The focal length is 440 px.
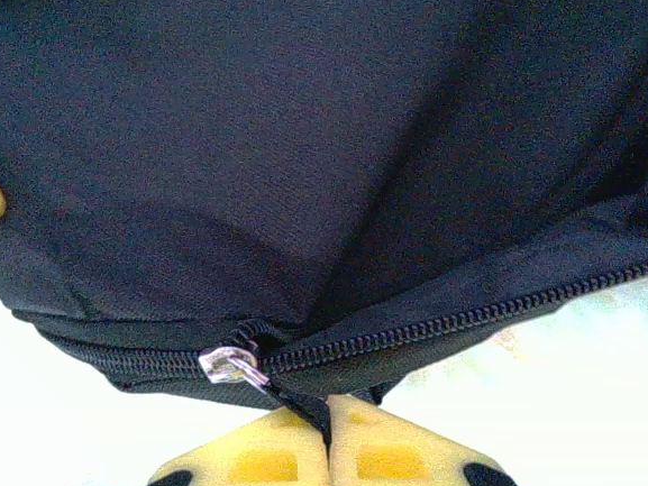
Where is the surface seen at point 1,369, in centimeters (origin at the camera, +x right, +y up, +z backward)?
(-21.3, -8.4, -28.2)

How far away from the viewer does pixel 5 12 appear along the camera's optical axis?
189mm

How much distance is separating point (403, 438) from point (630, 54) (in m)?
0.159

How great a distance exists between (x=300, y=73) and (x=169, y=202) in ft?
0.221

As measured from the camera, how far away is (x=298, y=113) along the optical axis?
0.509 feet

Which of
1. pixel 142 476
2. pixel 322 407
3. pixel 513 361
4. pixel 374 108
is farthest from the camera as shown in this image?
pixel 142 476

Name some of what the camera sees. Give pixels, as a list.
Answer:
- silver zipper slider [230,366]

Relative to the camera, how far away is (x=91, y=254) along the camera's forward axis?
0.528 feet

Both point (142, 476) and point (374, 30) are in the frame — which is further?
point (142, 476)

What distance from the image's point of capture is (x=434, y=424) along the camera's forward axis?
0.189 metres

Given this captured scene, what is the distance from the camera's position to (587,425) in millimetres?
169

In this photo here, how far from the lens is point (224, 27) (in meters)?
0.167

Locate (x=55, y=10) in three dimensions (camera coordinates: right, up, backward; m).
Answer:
(-0.117, 0.101, -0.188)

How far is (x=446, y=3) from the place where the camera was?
15.1 centimetres

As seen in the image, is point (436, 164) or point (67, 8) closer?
point (436, 164)

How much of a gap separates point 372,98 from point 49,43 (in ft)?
0.471

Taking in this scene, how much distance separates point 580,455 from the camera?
0.555ft

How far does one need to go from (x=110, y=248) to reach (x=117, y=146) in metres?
0.041
